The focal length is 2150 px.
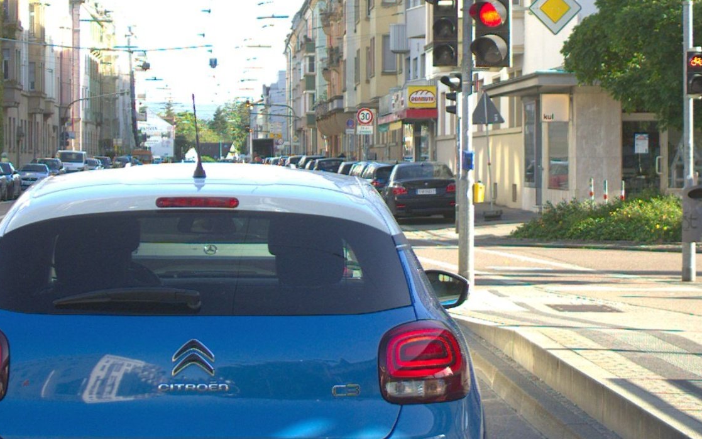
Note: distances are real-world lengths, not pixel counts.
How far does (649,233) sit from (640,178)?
960cm

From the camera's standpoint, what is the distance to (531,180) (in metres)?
59.3

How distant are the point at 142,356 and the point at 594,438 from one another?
5274 millimetres

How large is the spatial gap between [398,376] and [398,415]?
0.38 ft

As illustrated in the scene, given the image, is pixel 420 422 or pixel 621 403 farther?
pixel 621 403

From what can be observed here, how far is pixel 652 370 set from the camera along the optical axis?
40.2 feet

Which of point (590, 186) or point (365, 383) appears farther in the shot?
point (590, 186)

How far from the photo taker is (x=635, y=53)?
41.4m

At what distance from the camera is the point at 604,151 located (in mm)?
48439

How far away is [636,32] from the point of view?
129 feet

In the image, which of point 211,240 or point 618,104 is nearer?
point 211,240

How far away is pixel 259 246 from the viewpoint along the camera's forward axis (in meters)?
6.27

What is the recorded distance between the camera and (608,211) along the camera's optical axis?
40.8m

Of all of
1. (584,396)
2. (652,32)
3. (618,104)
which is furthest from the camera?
(618,104)

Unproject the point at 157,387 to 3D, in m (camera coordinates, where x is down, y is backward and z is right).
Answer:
(0.45, -5.86, -0.53)

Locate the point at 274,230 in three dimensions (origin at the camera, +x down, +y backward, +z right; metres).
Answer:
(0.03, -6.26, -0.22)

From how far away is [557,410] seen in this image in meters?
12.0

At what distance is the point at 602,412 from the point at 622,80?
99.4ft

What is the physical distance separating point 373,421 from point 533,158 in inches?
2102

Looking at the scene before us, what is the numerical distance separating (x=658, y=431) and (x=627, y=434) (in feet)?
2.65

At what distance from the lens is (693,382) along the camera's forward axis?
1154 centimetres

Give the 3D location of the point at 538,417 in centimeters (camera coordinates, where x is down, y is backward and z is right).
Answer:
(114, -1258, 109)

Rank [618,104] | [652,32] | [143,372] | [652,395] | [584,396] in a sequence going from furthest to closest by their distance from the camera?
[618,104] → [652,32] → [584,396] → [652,395] → [143,372]
